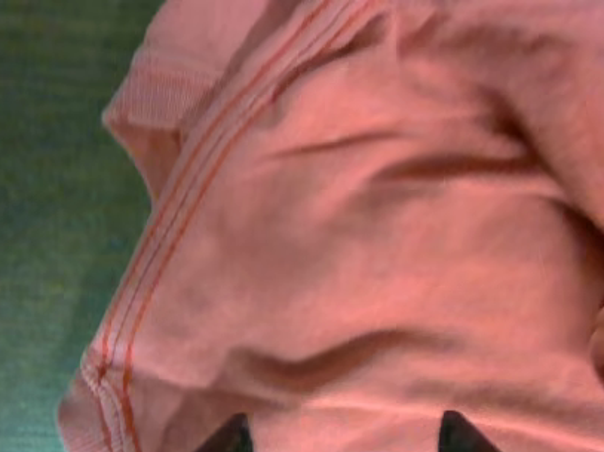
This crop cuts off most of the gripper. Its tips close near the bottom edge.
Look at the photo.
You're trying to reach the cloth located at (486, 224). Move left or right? right
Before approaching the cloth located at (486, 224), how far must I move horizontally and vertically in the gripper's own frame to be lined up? 0.040 m to the right, then 0.022 m up
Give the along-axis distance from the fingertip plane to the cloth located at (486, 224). 0.061 m
